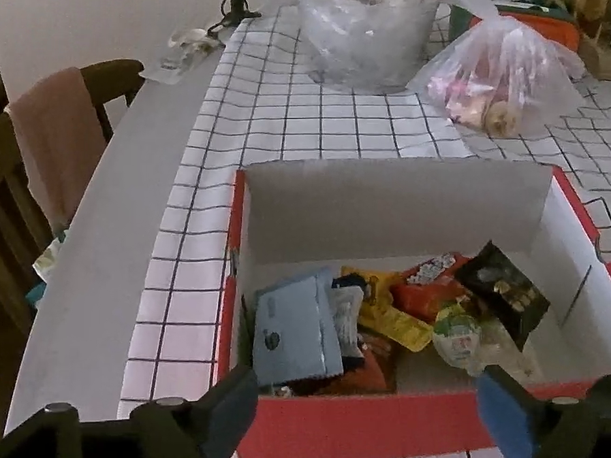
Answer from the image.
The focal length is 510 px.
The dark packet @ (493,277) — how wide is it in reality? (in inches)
About 1.5 inches, judging by the image.
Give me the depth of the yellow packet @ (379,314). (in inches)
Close to 15.8 inches.
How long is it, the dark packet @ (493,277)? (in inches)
I'd say 2.8 inches.
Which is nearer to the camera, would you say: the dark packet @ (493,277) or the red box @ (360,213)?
I'd say the dark packet.
